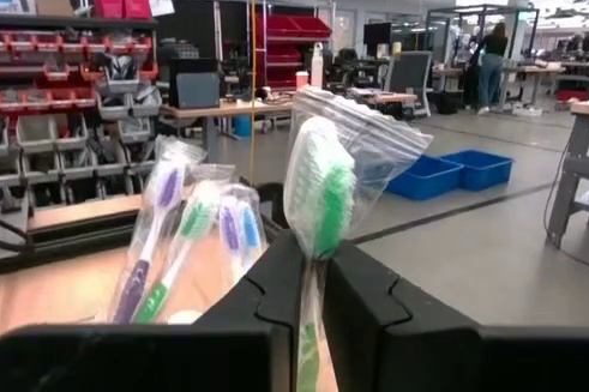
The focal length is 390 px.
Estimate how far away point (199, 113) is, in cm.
207.1
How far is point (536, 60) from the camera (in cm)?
524.6
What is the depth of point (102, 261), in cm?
47.0
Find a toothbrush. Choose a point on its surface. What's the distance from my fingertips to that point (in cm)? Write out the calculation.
Where the fingertips would meet: at (306, 243), depth ≈ 10.9 cm
Toothbrush: at (164, 184), depth ≈ 22.8 cm
Forward = object depth − fingertip depth = 22.8 − 10.9 = 11.9 cm
Right of the fingertips ≈ -7.2 cm
Down from the fingertips ≈ -1.5 cm
Distance = √(forward² + right² + down²) = √(11.9² + (-7.2)² + (-1.5)²) = 14.0 cm
